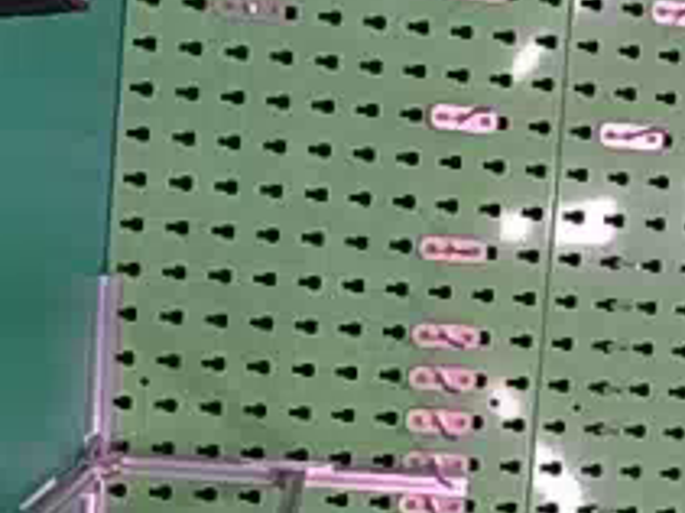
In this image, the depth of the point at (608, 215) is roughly 81 centimetres.
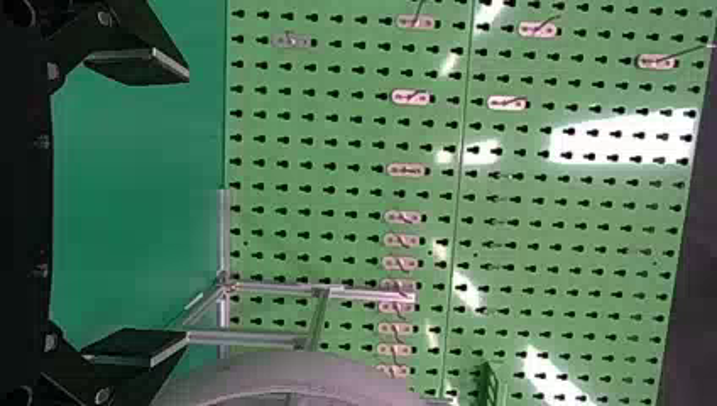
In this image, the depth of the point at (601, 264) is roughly 80 centimetres.
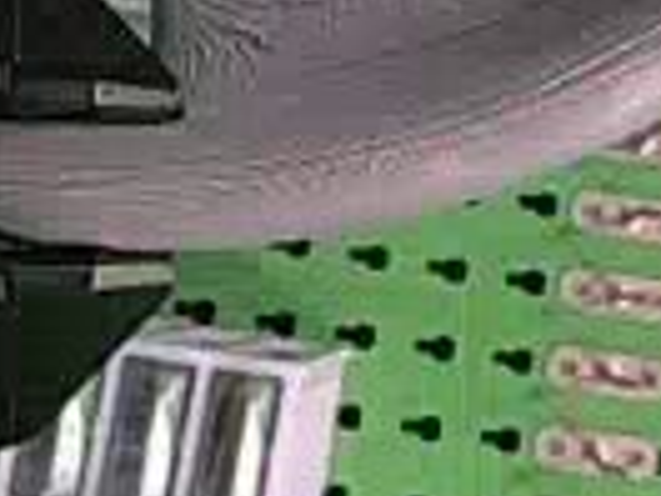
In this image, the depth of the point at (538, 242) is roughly 68 centimetres.
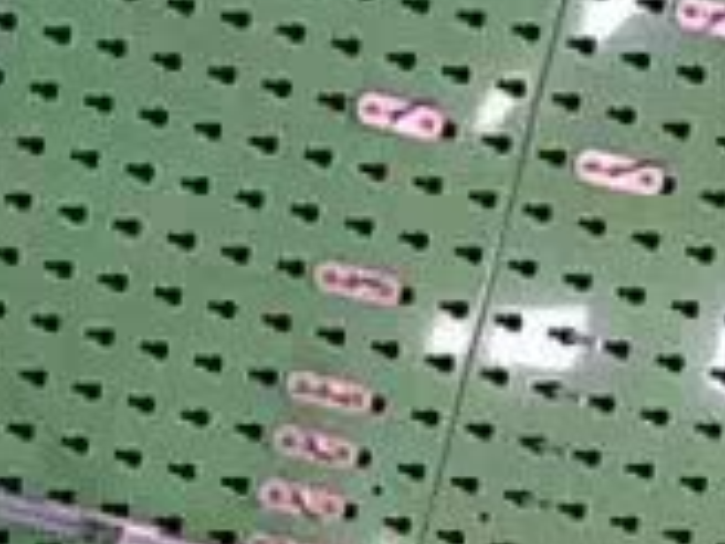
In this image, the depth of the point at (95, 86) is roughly 84 centimetres.
